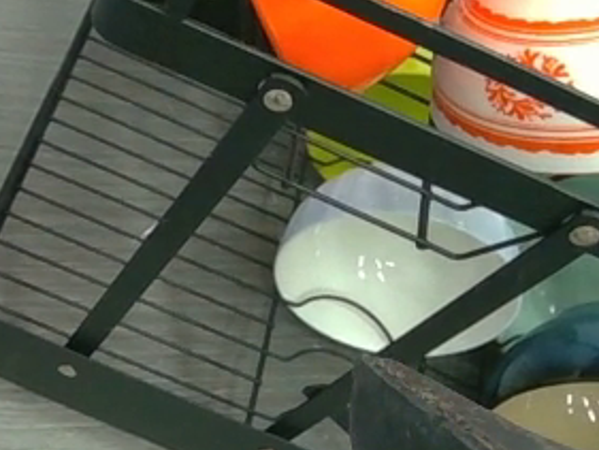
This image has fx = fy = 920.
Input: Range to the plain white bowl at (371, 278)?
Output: about 50.6 centimetres
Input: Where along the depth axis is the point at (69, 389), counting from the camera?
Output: about 39.7 centimetres
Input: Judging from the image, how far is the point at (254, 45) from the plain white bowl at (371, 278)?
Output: about 25.5 centimetres
